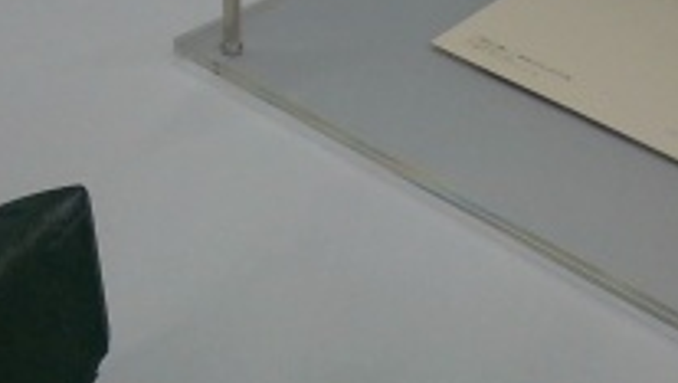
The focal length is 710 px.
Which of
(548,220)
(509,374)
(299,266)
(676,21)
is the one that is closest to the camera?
(509,374)

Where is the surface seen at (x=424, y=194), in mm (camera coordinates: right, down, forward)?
(26, 1, 215)

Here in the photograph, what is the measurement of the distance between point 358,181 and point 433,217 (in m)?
0.026

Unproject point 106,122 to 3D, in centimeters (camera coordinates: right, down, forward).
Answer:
(-7.3, -2.1, 23.0)

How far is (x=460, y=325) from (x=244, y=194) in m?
0.074

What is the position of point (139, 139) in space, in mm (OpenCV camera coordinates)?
(-62, -16, 225)

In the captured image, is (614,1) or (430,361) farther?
(614,1)

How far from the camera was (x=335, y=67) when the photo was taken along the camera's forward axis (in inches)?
10.50

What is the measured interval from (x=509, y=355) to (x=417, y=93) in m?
0.115

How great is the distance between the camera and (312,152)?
228 millimetres

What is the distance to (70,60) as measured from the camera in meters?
0.255

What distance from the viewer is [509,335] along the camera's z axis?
0.176 metres

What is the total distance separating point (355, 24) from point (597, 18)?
11.0cm

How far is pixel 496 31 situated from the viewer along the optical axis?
0.297 meters

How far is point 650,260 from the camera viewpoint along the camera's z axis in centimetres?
20.1

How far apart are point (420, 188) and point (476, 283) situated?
4.0cm

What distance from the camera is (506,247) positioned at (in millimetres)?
200

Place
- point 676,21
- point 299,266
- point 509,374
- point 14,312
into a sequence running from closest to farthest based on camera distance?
point 14,312 → point 509,374 → point 299,266 → point 676,21

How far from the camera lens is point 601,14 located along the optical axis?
31.8 centimetres

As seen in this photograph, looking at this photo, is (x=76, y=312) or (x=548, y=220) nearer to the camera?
(x=76, y=312)

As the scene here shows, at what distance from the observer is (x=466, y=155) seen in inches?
9.14

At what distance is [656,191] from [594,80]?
65 millimetres

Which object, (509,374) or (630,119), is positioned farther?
(630,119)
